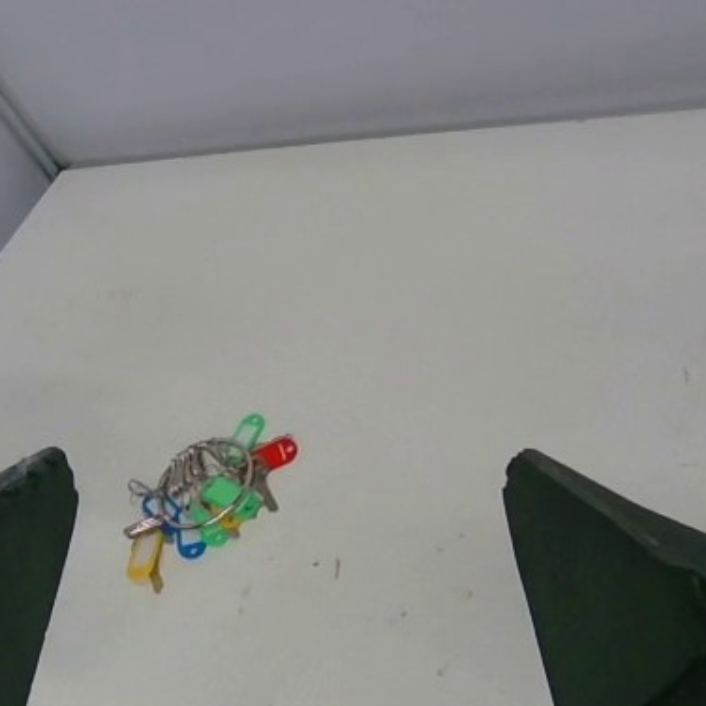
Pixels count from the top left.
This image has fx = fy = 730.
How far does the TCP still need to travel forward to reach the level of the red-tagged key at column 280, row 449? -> 24 centimeters.
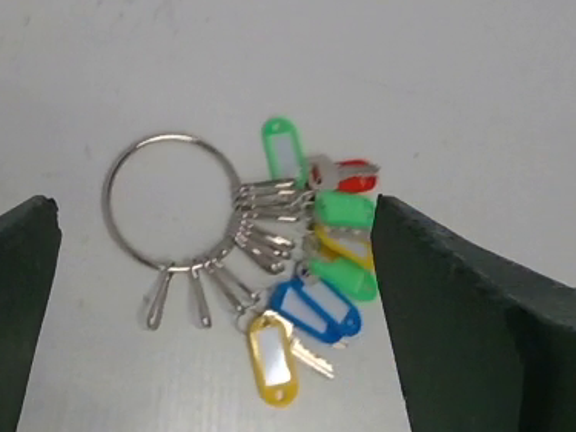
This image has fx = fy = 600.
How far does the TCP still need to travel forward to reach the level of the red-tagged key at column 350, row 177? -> 15 centimeters.
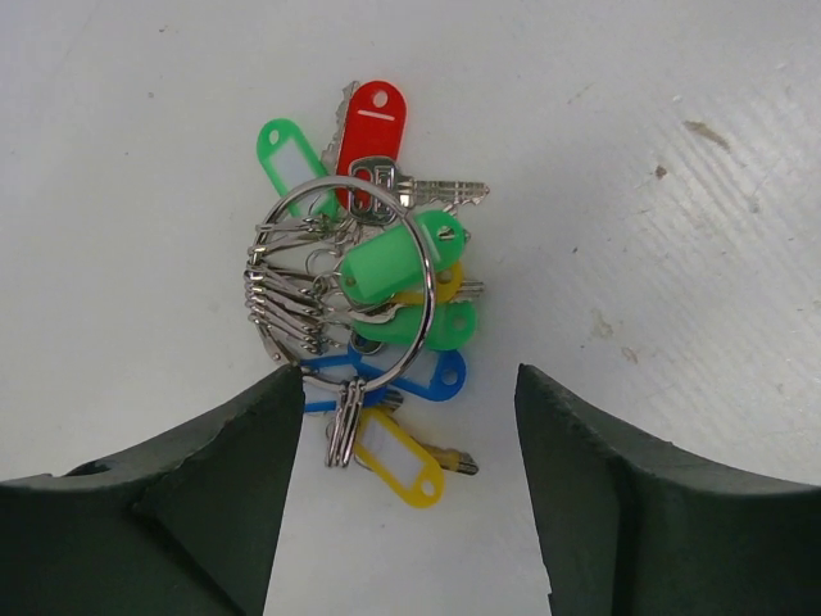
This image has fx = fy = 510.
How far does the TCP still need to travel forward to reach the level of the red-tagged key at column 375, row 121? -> 9 centimeters.
